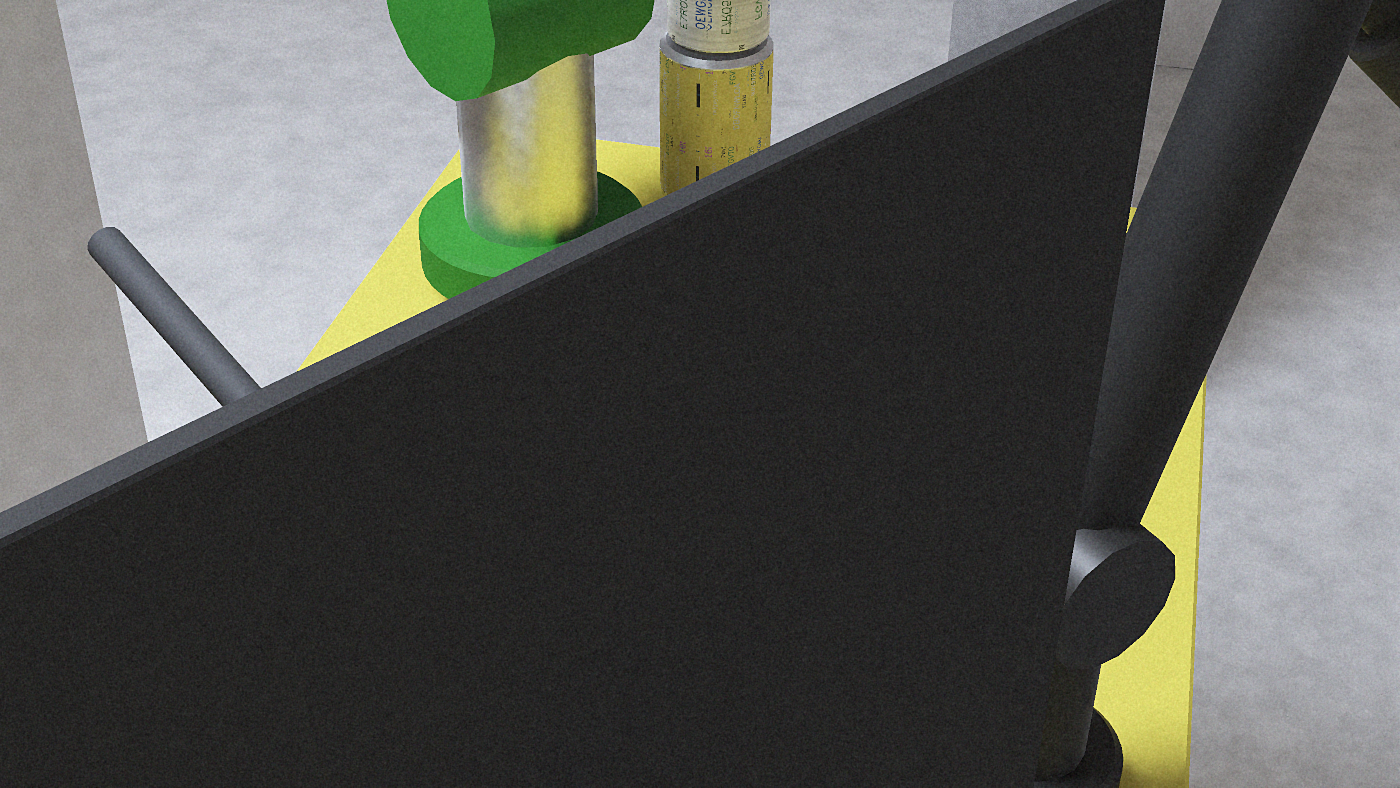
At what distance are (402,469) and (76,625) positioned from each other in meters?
0.068

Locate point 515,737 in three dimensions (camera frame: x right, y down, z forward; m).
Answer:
(-0.041, 0.077, 0.417)

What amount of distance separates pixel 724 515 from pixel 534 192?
2.284 ft

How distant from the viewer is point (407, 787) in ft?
1.301

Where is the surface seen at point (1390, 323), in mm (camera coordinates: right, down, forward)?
(940, -96, 2527)

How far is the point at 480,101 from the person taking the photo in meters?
1.081

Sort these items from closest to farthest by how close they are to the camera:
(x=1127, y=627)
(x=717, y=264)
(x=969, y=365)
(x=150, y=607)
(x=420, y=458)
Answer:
(x=150, y=607) → (x=420, y=458) → (x=717, y=264) → (x=969, y=365) → (x=1127, y=627)

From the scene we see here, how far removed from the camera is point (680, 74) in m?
1.183

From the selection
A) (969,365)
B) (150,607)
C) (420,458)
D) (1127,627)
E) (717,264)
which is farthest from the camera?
(1127,627)

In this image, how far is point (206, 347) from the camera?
101.0cm

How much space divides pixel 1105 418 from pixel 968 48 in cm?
135.4

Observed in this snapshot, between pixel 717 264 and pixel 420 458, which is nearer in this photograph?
pixel 420 458

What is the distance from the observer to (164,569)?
320 millimetres

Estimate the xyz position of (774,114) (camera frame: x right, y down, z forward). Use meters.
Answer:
(0.121, -0.452, 3.004)

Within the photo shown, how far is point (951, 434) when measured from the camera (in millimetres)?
501

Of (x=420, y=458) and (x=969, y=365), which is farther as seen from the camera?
(x=969, y=365)

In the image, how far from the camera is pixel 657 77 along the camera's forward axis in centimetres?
310.8

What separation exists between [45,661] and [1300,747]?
1769 mm

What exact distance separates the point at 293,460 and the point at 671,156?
911 mm

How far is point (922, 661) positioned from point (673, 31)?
710 millimetres

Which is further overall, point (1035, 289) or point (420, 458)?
point (1035, 289)

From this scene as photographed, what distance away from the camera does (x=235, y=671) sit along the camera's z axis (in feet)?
1.127

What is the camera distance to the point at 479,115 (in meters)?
1.087
